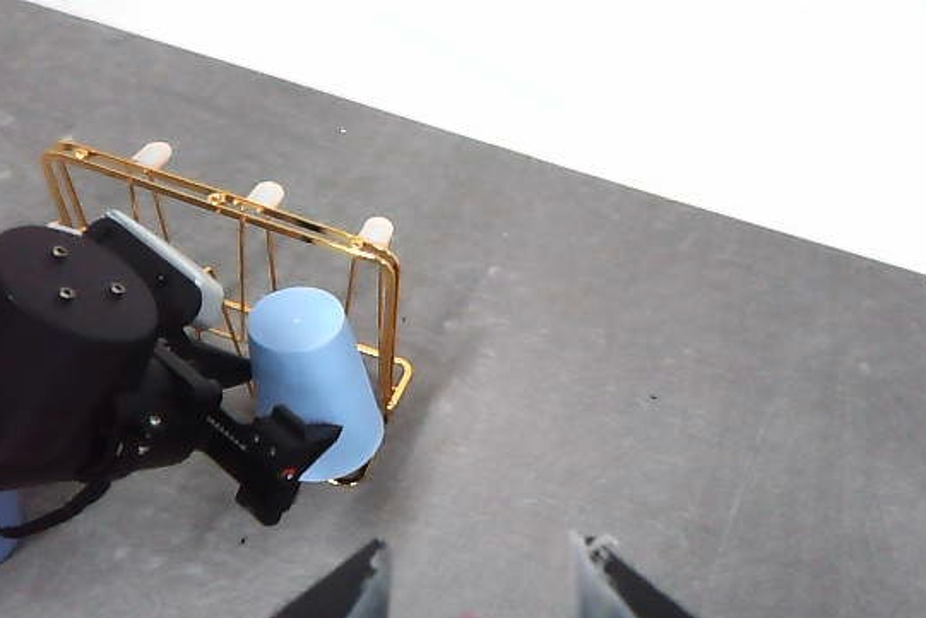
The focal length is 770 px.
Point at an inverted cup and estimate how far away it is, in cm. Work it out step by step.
Position in the image: (315, 394)
Edge pixels: (256, 407), (365, 365)
Apparent span = √((365 − 256)² + (407 − 365)²) = 117 px
Actual span ≈ 6.9 cm
Depth = focal length × actual span / apparent span = 770 × 6.9 / 117 = 45.4 cm
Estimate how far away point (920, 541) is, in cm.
60.7
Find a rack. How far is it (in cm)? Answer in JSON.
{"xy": [228, 201], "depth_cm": 46.1}
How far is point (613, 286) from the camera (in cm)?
72.5
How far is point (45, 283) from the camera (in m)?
0.279
